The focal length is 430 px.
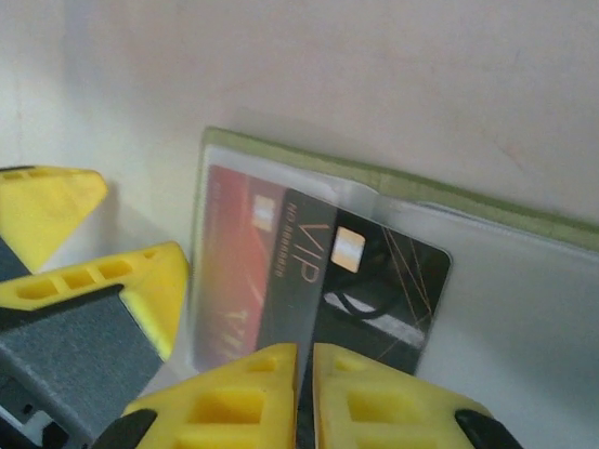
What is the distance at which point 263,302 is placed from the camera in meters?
0.165

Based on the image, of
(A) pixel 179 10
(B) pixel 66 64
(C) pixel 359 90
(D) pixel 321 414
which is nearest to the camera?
(D) pixel 321 414

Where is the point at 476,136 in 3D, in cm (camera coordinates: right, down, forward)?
(4.5, -2.2, 10.7)

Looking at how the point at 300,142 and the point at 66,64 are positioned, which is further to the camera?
the point at 66,64

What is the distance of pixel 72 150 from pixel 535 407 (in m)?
0.288

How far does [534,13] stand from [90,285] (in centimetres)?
14.1

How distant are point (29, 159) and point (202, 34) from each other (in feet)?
0.808

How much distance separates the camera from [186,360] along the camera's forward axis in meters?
0.213

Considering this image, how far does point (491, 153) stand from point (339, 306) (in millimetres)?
65

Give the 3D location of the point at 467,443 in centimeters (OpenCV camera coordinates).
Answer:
(2.3, 2.9, 5.8)

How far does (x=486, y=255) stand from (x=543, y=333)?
2.2 centimetres

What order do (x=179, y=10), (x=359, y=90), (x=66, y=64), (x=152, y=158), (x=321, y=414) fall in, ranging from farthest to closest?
(x=66, y=64)
(x=152, y=158)
(x=179, y=10)
(x=359, y=90)
(x=321, y=414)

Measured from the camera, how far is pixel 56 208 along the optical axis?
0.223 metres

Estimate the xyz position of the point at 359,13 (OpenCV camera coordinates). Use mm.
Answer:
(18, -63, 124)

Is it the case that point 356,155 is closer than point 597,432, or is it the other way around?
point 597,432

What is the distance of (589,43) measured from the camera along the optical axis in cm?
8.8

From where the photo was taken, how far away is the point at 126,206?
23.7cm

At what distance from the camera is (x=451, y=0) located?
106 millimetres

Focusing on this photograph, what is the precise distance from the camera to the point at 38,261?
0.226 meters

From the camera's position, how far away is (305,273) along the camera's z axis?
5.77 inches

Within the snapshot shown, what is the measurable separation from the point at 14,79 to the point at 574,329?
1.349ft

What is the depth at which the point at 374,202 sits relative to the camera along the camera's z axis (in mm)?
127

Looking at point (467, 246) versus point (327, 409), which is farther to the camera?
point (467, 246)
